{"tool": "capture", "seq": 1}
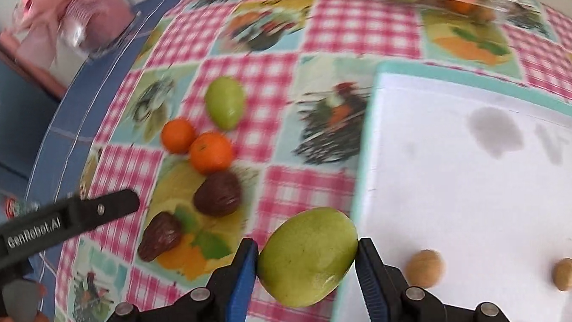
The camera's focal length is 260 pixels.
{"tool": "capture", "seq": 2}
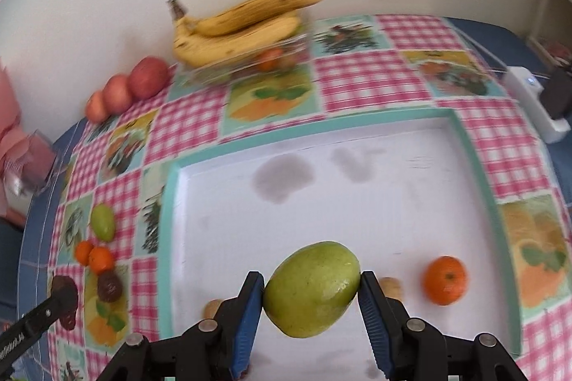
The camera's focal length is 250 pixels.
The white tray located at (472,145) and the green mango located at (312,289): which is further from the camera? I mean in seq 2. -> The white tray.
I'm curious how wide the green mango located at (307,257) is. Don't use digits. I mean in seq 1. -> Fifty millimetres.
